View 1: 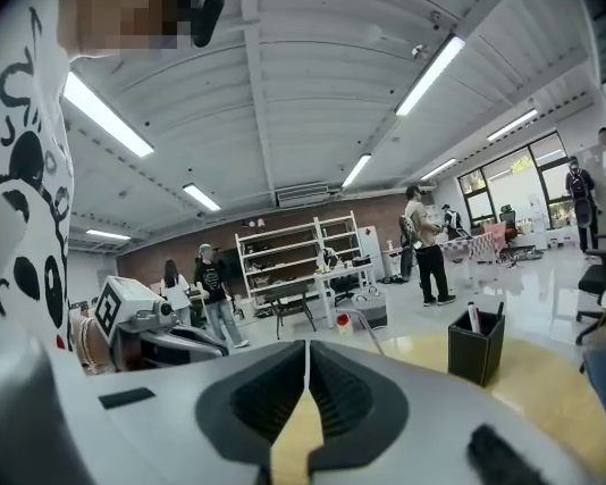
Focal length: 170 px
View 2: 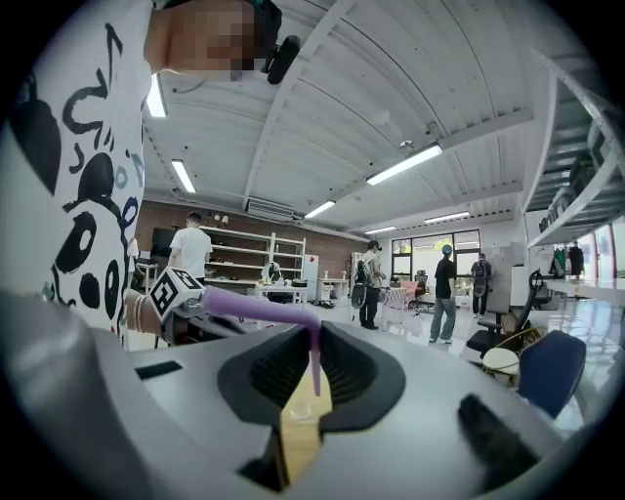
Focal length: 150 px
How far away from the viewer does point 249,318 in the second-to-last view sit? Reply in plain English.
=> I'd say 381cm.
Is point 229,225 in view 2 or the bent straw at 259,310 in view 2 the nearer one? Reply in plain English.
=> It looks like the bent straw at 259,310 in view 2 is nearer.
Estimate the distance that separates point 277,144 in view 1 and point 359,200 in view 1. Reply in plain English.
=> I'd say 290cm.
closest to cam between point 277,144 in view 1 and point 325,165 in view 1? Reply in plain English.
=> Point 277,144 in view 1, it seems.
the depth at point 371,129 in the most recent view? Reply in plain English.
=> Estimated at 162cm.
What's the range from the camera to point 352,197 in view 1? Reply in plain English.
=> The depth is 460cm.
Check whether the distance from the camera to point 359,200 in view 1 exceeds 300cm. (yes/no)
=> yes
